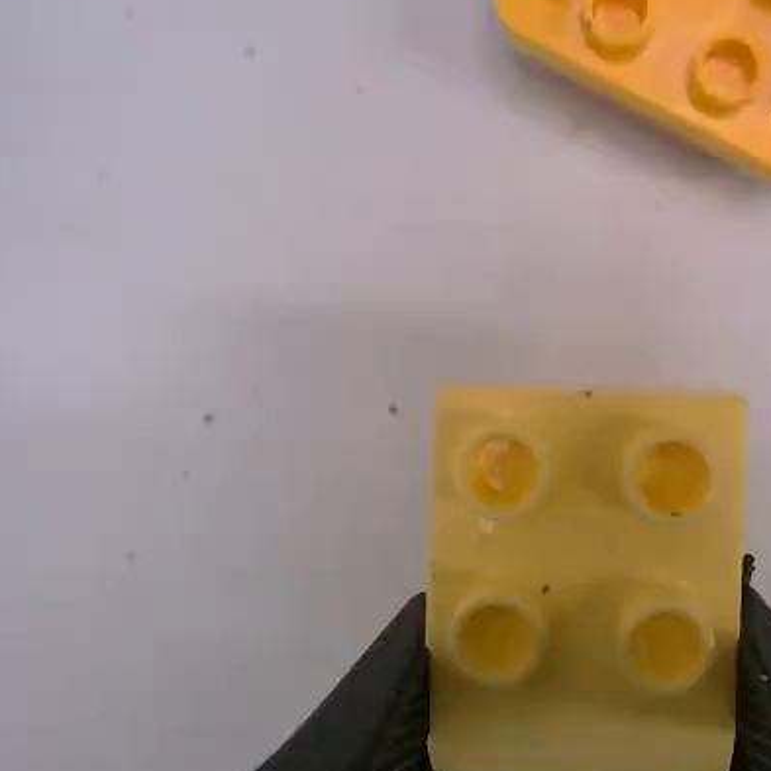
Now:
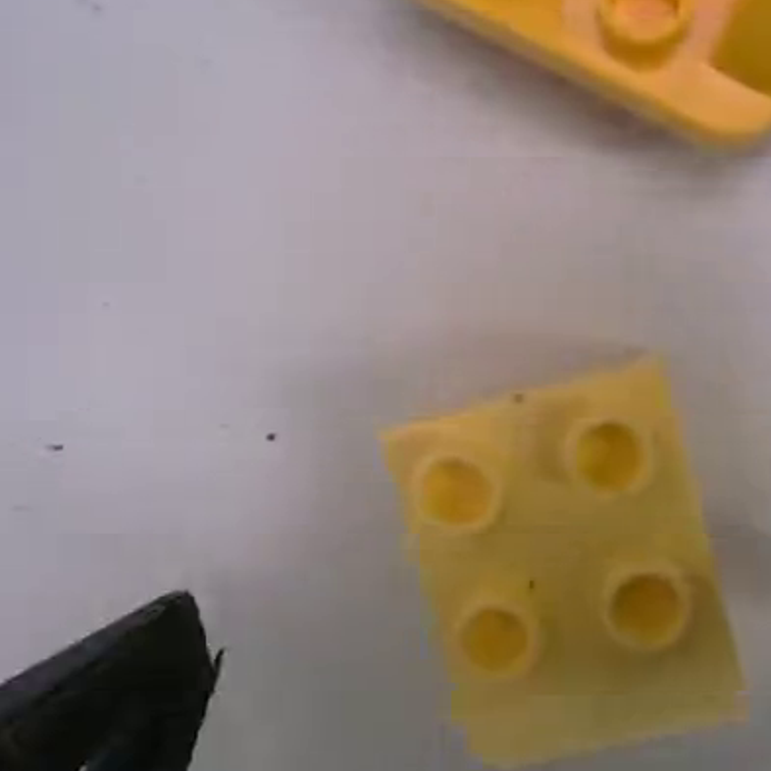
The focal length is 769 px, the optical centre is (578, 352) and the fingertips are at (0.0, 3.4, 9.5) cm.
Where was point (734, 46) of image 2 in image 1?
out of view
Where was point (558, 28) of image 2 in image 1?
[658, 87]
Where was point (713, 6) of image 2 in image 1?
out of view
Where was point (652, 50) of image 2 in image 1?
[731, 107]
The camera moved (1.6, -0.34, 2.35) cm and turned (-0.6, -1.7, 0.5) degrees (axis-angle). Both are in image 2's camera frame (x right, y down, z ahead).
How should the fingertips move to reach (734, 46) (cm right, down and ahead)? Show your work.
In image 1: out of view, so can't triangulate
Estimated depth ~ 7.6 cm
Right of the camera = (x - centre x) * depth / focal length = (734 - 578) * 7.6 / 769 = 1.5 cm
Down from the camera = (y - centre y) * depth / focal length = (46 - 352) * 7.6 / 769 = -3.0 cm
From the fingertips = (right, down, depth) - fingertips = (1.5, -3.0, 7.6) - (0.0, 3.4, 9.5) = (1.5, -6.4, -1.9) cm
Between the fingers? no
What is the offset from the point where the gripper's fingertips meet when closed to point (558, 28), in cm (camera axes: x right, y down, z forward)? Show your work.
In image 1: (658, 87)
Lens distortion: small
Without the rotation = (658, 87) rotated by (0.6, 1.7, -0.5) degrees = (679, 76)
Shift in x = 679 - 558 = 121 px
Pixels from centre = 679 - 578 = 101 px
Depth = (focal length * move right - pixels from centre * move ahead) / shift = (769 * 1.6 - 101 * 2.35) / 121 = (1230.4 - 237.35) / 121 = 993.05 / 121 = 8.2 cm
Right of the camera = (x - centre x) * depth / focal length = (558 - 578) * 8.2 / 769 = -0.2 cm
Down from the camera = (y - centre y) * depth / focal length = (28 - 352) * 8.2 / 769 = -3.5 cm
From the fingertips = (right, down, depth) - fingertips = (-0.2, -3.5, 8.2) - (0.0, 3.4, 9.5) = (-0.2, -6.9, -1.3) cm
Between the fingers? no
